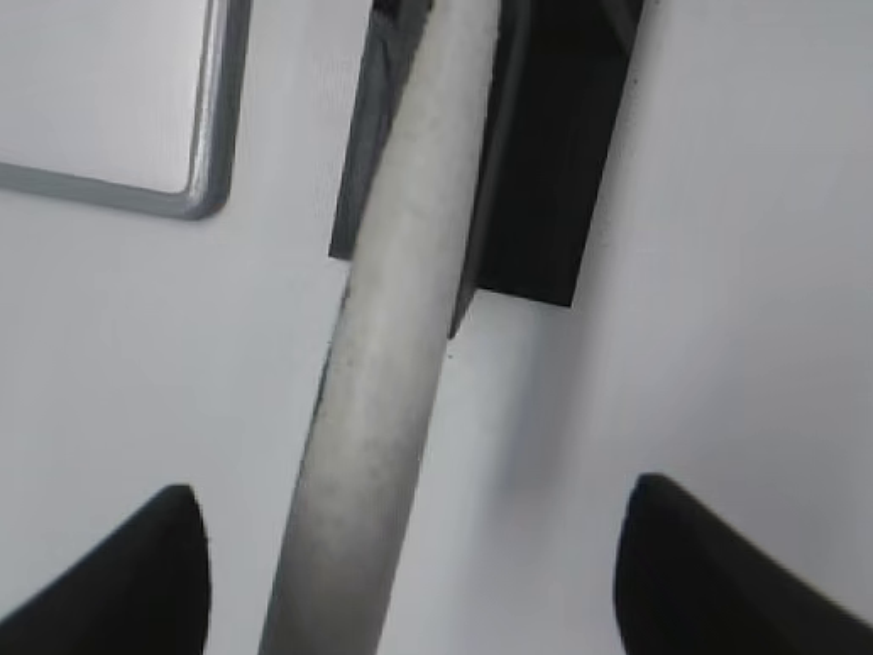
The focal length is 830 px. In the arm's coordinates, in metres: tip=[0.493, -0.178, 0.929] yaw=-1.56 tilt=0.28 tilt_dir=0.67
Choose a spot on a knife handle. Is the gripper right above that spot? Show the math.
Knife handle: pixel (379, 391)
Where the gripper would land: (422, 528)
Gap right in the picture ≈ -0.006 m
Gap up in the picture ≈ 0.022 m
Picture right, in the arm's axes = (cos(yaw), sin(yaw)) = (cos(-1.56), sin(-1.56)) = (0.011, -1.000)
Picture up, in the arm's axes = (-sin(yaw), cos(yaw)) = (1.000, 0.011)
Move = gap right × picture right + gap up × picture up = -0.006 × (0.011, -1.000) + 0.022 × (1.000, 0.011) = (0.022, 0.006) m
Target = tip + move = (0.493, -0.178) + (0.022, 0.006) = (0.515, -0.172) m
Length of the move = √(0.022² + 0.006²) = 0.023 m
Lined up (within 0.02 m)? 0.023 ≥ 0.02, so no
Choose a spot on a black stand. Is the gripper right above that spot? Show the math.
Black stand: pixel (555, 153)
Where the gripper would land: (422, 528)
Gap right in the picture ≈ 0.020 m
Gap up in the picture ≈ 0.063 m
Picture right, in the arm's axes = (cos(yaw), sin(yaw)) = (cos(-1.56), sin(-1.56)) = (0.011, -1.000)
Picture up, in the arm's axes = (-sin(yaw), cos(yaw)) = (1.000, 0.011)
Move = gap right × picture right + gap up × picture up = 0.020 × (0.011, -1.000) + 0.063 × (1.000, 0.011) = (0.063, -0.019) m
Target = tip + move = (0.493, -0.178) + (0.063, -0.019) = (0.556, -0.197) m
Length of the move = √(0.063² + (-0.019)²) = 0.066 m
Lined up (within 0.02 m)? 0.066 ≥ 0.02, so no
